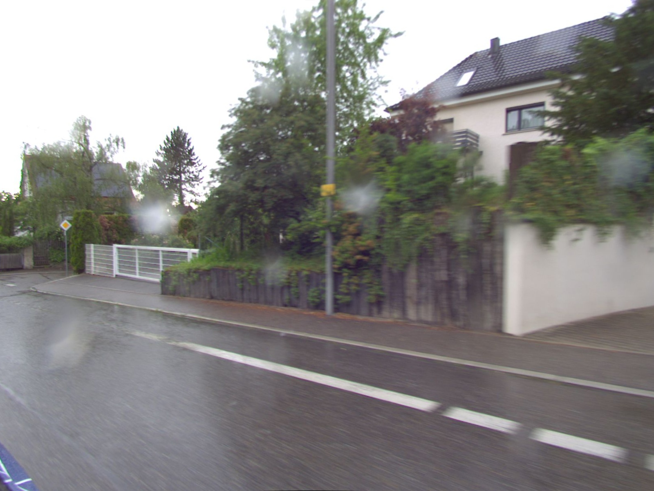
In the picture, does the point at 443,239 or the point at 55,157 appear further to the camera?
the point at 55,157

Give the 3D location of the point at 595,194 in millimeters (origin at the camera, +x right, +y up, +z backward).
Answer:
(4501, 821, -6988)

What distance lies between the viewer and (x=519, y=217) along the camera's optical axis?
5908mm

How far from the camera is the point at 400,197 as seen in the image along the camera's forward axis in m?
6.97

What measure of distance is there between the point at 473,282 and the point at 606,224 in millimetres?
2534

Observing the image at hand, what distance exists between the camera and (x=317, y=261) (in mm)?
9455

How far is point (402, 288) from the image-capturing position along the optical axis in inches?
282

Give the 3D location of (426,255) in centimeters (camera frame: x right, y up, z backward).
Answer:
(165, -16, -683)

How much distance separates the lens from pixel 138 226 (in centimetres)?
2345

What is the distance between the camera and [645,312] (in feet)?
24.7

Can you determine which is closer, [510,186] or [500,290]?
[500,290]

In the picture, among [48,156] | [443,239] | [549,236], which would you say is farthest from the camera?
[48,156]

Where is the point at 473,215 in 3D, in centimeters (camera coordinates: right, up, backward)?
(224, 45, -634)

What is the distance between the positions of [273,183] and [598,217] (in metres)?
6.17

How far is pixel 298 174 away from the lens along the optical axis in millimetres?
9163

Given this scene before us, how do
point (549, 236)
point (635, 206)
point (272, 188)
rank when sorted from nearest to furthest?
point (549, 236) → point (635, 206) → point (272, 188)

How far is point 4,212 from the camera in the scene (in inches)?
1302

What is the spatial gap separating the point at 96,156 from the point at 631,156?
3348cm

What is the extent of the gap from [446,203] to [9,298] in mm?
14838

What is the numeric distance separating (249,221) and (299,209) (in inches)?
48.9

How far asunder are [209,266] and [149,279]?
5.70m

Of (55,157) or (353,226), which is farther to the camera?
(55,157)

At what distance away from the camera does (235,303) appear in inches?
399
